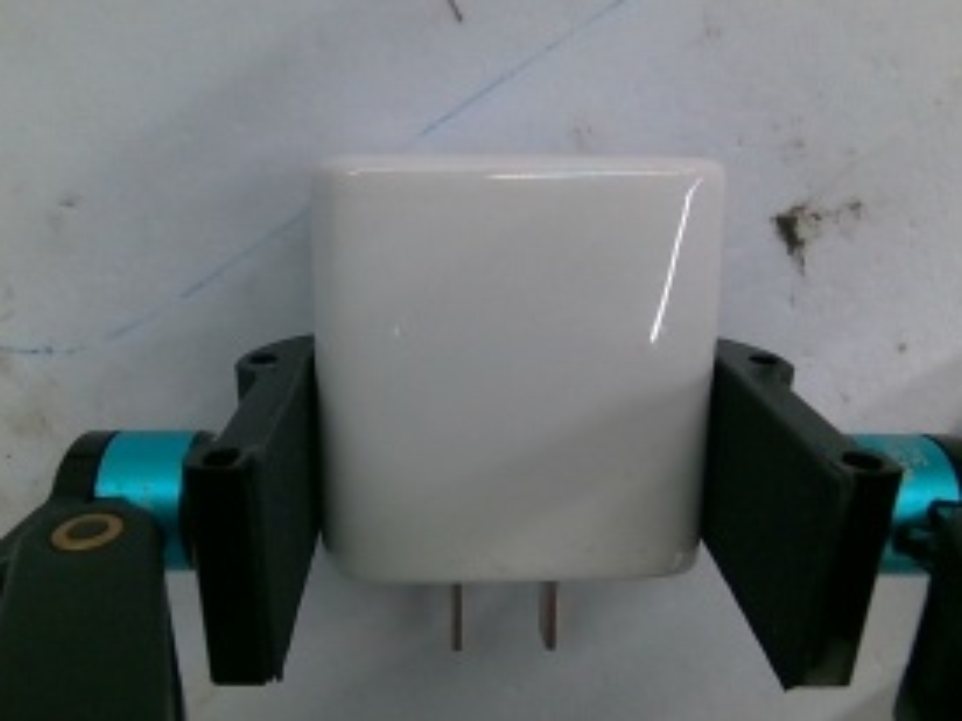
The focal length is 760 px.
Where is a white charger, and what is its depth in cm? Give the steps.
Location: (515, 274)
Opposite edges: (519, 159), (519, 579)
Span in the image = 579 - 159 = 420 px
True span ≈ 4.8 cm
Depth = focal length · true span / span in the image = 760 · 4.8 / 420 = 8.7 cm
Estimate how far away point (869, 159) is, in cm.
10.8
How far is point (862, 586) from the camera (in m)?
0.069
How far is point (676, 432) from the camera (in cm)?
8.6
